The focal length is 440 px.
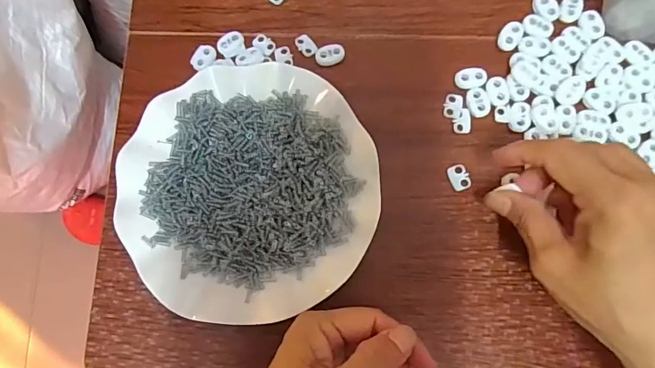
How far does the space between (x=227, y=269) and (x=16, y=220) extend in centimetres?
71.7

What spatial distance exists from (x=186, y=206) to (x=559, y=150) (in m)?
0.237

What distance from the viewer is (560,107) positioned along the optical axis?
343 millimetres

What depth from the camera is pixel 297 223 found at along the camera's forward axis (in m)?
0.306

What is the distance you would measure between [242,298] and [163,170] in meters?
0.111

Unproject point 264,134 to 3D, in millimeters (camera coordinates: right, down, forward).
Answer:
(-47, -36, 320)

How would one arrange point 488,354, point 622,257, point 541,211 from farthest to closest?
point 488,354
point 541,211
point 622,257

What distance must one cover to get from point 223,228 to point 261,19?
0.178 metres

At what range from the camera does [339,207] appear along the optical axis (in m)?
0.310

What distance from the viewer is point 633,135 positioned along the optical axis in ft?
1.113

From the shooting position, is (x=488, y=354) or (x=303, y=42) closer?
(x=488, y=354)

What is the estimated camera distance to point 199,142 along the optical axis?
0.318 m

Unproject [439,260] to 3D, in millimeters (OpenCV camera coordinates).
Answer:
(78, 55, 321)

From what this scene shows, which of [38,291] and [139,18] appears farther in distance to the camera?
[38,291]

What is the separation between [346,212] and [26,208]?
0.556 meters

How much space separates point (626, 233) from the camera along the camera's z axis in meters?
0.235

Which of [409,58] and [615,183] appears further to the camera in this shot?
[409,58]

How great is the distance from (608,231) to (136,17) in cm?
36.4

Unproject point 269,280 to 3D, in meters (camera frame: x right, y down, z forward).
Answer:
(-0.042, 0.068, 0.302)

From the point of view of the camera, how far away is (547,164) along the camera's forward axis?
10.49 inches

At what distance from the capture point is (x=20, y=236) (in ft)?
2.602

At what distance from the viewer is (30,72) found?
58.5cm

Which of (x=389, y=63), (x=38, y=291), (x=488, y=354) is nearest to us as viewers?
(x=488, y=354)
